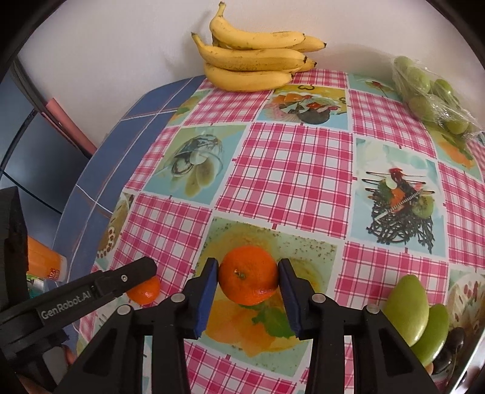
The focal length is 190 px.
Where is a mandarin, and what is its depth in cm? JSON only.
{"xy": [248, 270], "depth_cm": 10.4}
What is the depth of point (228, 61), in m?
0.229
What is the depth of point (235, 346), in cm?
12.3
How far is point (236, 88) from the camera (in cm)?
25.9
